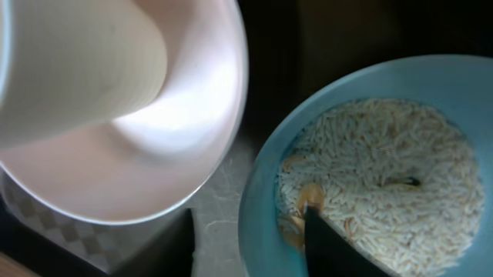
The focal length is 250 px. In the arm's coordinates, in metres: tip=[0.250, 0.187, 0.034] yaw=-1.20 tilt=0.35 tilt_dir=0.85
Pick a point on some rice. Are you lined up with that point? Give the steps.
Rice: pixel (377, 141)
Spot straight below the gripper: (250, 210)
Offset right in the image ≈ 0.056 m
Offset up in the image ≈ 0.031 m
Image right, in the arm's axes = (cos(yaw), sin(yaw)) = (cos(-1.20), sin(-1.20)) = (0.362, -0.932)
Image up, in the arm's axes = (-sin(yaw), cos(yaw)) = (0.932, 0.362)
Move = offset right * image right + offset up * image up = 0.056 * (0.362, -0.932) + 0.031 * (0.932, 0.362) = (0.049, -0.041) m
Goal = tip + move = (0.250, 0.187) + (0.049, -0.041) = (0.299, 0.146) m
Distance to move = sqrt(0.049^2 + (-0.041)^2) = 0.064 m
Lined up (within 0.02 m)? 0.064 >= 0.02, so no
